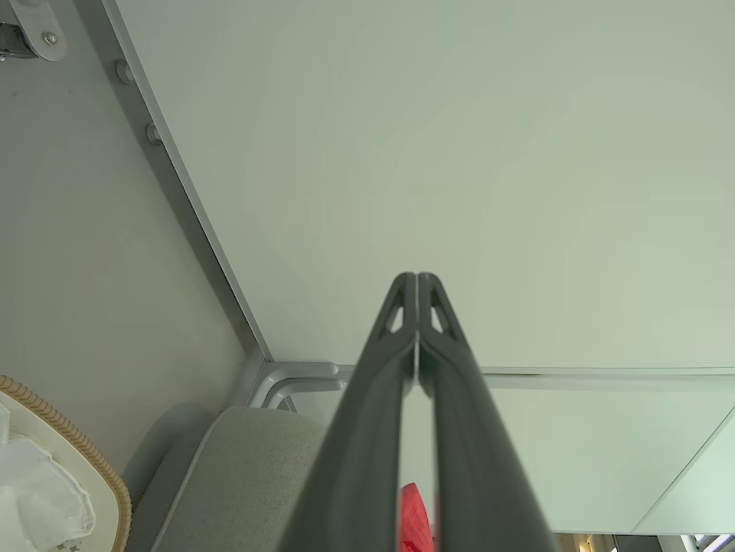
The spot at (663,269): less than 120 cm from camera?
Yes

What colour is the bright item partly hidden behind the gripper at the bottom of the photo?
Red

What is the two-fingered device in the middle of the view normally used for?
Gripping and picking things up

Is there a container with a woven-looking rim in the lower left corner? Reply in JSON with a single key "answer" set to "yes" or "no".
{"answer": "yes"}

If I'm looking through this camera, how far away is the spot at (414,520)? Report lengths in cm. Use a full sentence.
Looking through the camera, the spot at (414,520) is about 61.7 cm away.

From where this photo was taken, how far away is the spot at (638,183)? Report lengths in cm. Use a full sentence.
The depth of the spot at (638,183) is 50.5 cm.

